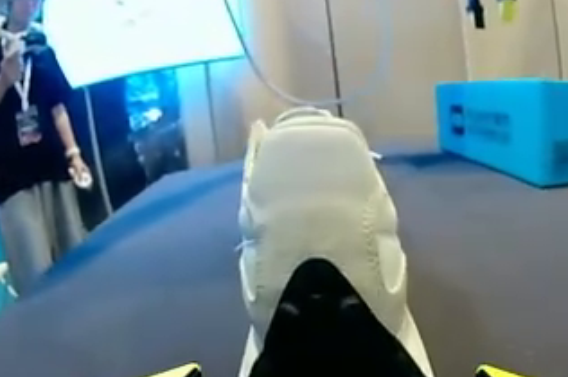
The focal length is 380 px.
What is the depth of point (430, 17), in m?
1.657
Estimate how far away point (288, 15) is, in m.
1.740
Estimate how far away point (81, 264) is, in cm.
36.8
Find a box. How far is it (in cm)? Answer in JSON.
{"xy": [549, 133], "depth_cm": 41.8}
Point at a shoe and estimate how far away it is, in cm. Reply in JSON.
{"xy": [320, 250], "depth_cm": 12.7}
